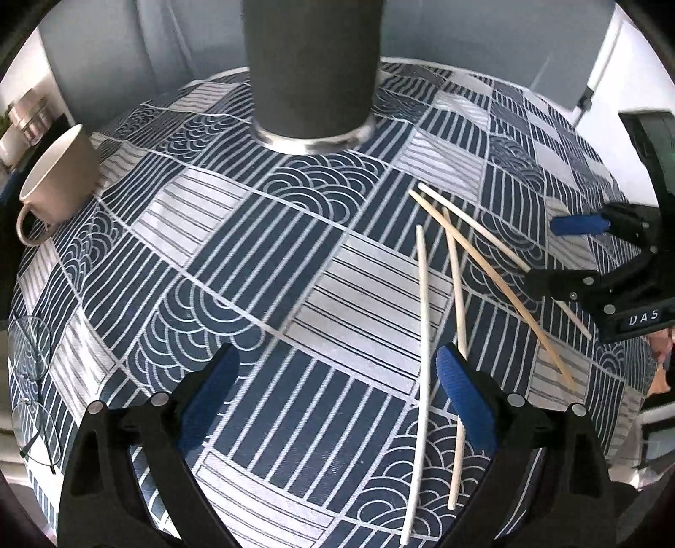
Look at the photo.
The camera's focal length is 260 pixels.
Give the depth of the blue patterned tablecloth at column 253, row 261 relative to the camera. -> 146mm
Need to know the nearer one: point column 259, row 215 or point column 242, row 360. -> Point column 242, row 360
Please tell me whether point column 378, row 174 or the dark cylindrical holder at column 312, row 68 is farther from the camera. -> Point column 378, row 174
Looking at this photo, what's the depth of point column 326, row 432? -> 109mm
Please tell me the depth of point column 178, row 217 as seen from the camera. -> 158mm
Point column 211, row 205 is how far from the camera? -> 163mm
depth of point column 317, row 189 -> 172mm
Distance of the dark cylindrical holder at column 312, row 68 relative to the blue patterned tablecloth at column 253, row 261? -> 131mm
